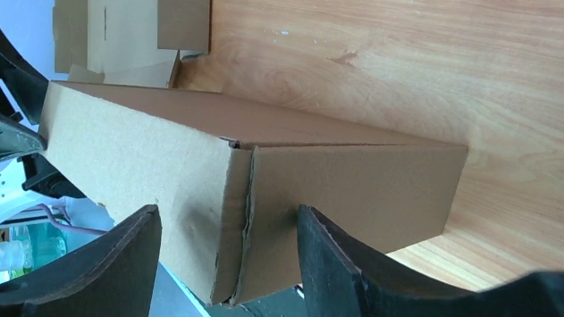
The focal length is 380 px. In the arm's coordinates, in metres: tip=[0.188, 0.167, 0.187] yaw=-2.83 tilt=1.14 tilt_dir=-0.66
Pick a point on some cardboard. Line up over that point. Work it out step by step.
Cardboard: pixel (216, 156)
Spot straight below the gripper: (212, 210)
Error right in the picture ≈ 0.014 m
Error up in the picture ≈ 0.021 m
Picture right, in the arm's axes = (cos(yaw), sin(yaw)) = (cos(-2.83), sin(-2.83)) = (-0.952, -0.307)
Picture up, in the arm's axes = (-sin(yaw), cos(yaw)) = (0.307, -0.952)
Move = error right * picture right + error up * picture up = 0.014 * (-0.952, -0.307) + 0.021 * (0.307, -0.952) = (-0.007, -0.024) m
Target = tip + move = (0.188, 0.167) + (-0.007, -0.024) = (0.181, 0.143) m
Length of the move = sqrt((-0.007)^2 + (-0.024)^2) = 0.025 m
Lined up already (within 0.02 m)? 0.025 >= 0.02, so no
